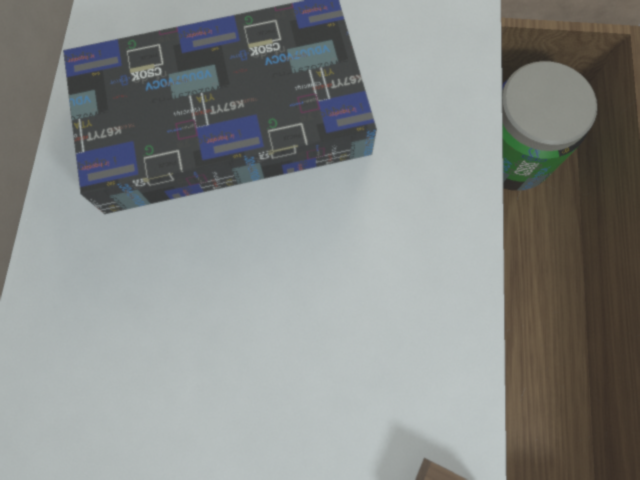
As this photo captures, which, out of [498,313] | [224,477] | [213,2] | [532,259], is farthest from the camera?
[532,259]

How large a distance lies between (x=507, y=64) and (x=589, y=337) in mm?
240

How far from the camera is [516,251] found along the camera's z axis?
48.0 centimetres

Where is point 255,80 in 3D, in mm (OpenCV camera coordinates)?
(-39, -96, 330)

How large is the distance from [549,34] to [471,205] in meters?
0.185

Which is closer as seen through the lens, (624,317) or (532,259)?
(624,317)

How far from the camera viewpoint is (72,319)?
0.329 meters

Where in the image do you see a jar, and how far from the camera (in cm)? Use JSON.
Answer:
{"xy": [542, 121], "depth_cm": 41.0}

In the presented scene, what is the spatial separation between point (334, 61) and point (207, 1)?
12.2 centimetres

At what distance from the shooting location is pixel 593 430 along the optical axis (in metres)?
0.435

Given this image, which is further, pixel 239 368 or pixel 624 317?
pixel 624 317

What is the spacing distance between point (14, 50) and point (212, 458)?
91.1cm

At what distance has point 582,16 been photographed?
1.674 meters

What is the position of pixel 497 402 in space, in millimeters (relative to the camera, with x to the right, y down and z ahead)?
(101, 92, 313)

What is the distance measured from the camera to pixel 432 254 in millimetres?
337

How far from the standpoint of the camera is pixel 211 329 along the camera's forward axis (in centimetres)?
32.6

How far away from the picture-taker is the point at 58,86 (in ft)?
1.225

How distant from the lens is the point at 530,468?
0.431m
